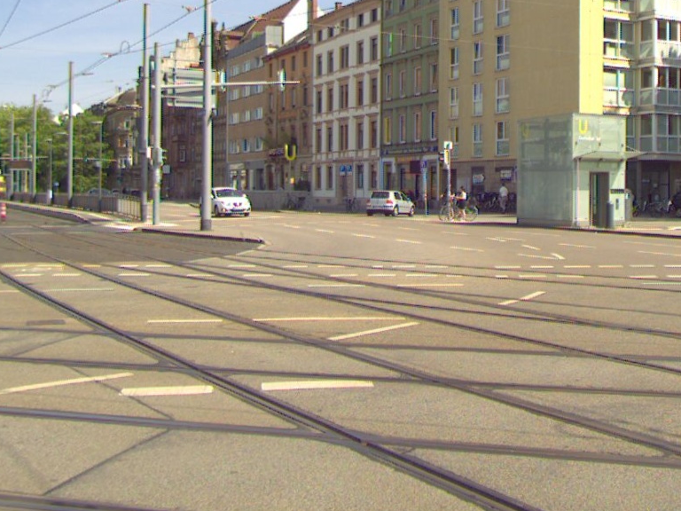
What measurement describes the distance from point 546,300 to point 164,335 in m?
5.20

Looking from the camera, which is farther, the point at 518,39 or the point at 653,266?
the point at 518,39

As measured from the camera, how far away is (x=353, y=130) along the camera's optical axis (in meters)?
75.3

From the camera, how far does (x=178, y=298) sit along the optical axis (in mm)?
12550

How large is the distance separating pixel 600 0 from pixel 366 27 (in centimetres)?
2651

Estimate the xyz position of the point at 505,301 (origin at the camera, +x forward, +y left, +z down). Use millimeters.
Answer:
(11785, -2261, 590)

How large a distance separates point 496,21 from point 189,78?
26.4 meters

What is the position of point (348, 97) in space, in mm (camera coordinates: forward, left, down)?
(75581, -856, -13301)

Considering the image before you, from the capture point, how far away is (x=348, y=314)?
35.3 ft

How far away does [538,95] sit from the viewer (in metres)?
51.8

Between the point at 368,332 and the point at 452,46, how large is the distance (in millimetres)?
53871

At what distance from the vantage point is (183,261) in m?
18.7

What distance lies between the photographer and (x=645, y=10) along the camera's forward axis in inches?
1937

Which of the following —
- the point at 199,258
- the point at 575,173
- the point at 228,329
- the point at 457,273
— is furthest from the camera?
the point at 575,173

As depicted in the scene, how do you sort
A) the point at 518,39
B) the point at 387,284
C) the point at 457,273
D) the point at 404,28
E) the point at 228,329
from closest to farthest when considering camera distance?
the point at 228,329 < the point at 387,284 < the point at 457,273 < the point at 518,39 < the point at 404,28

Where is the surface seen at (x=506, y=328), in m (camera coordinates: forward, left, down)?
(9.46, -1.82, 0.76)

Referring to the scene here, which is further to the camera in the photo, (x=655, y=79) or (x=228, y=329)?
(x=655, y=79)

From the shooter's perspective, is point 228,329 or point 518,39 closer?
point 228,329

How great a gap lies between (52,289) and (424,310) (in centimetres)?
615

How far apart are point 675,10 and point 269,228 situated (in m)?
32.6

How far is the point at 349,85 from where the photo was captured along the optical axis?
75533mm

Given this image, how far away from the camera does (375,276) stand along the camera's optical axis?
49.6ft

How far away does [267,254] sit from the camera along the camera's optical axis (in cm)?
2030
